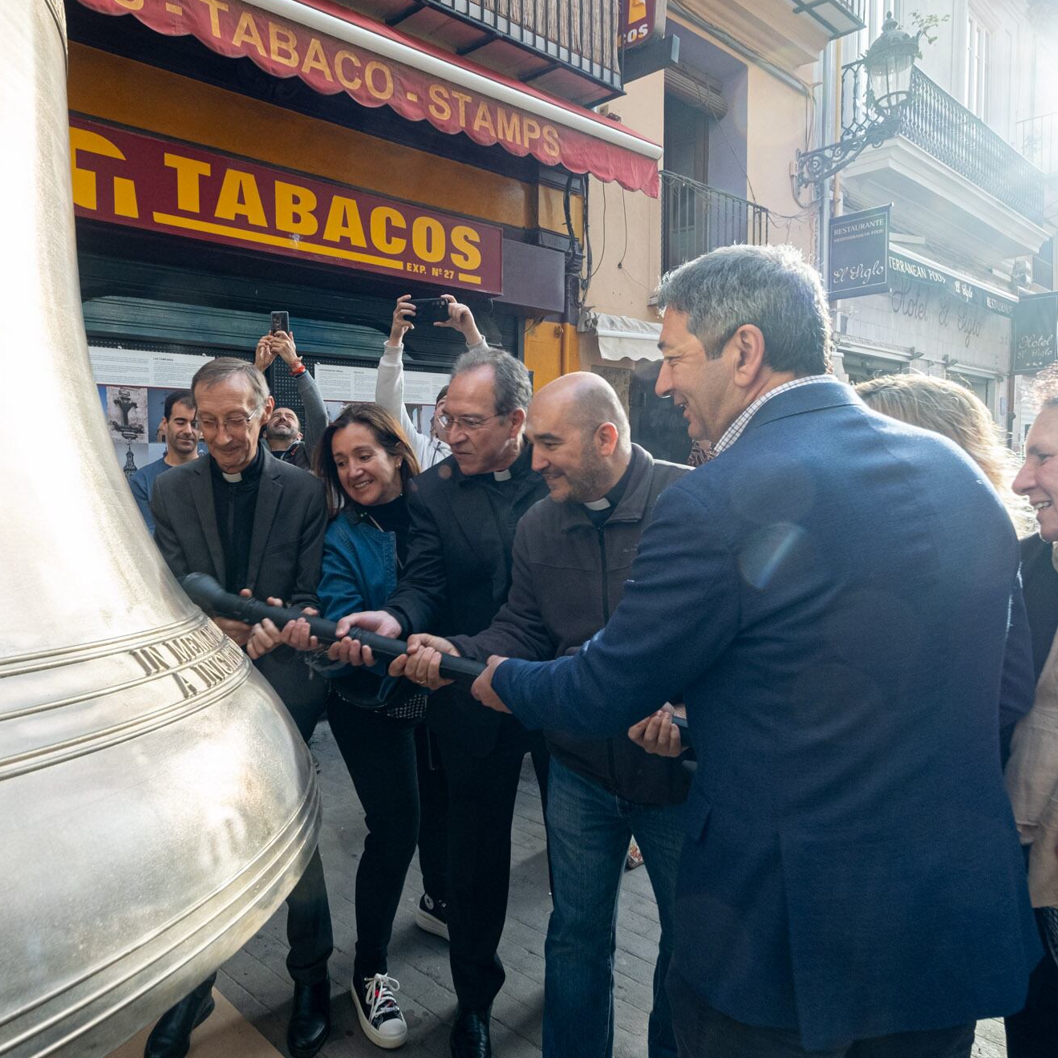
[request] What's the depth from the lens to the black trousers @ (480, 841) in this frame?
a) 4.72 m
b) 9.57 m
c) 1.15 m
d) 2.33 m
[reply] d) 2.33 m
